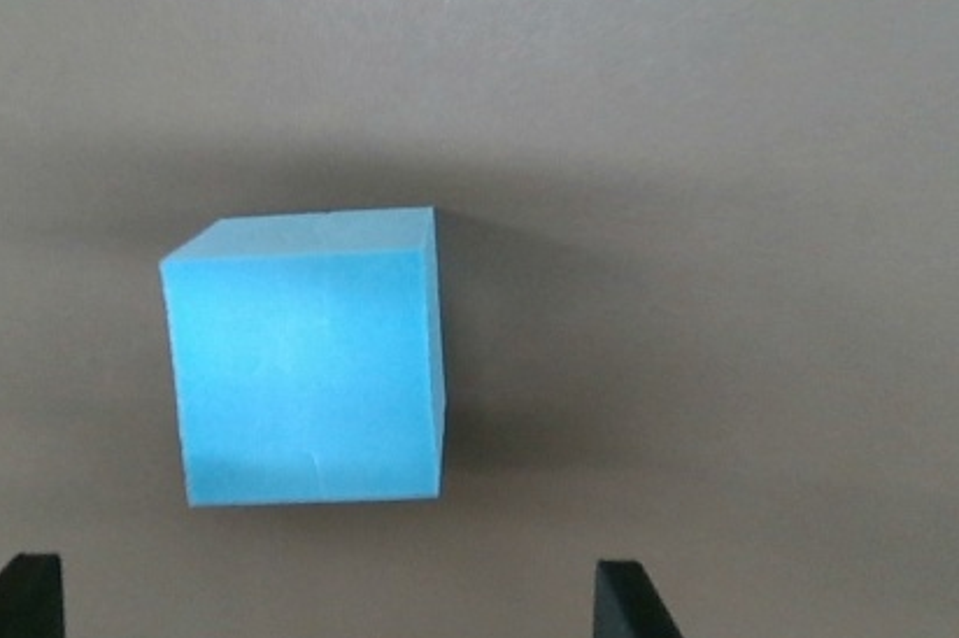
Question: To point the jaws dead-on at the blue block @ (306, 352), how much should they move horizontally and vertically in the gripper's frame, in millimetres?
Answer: 8 mm left and 33 mm up

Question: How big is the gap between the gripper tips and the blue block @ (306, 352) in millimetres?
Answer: 53 mm

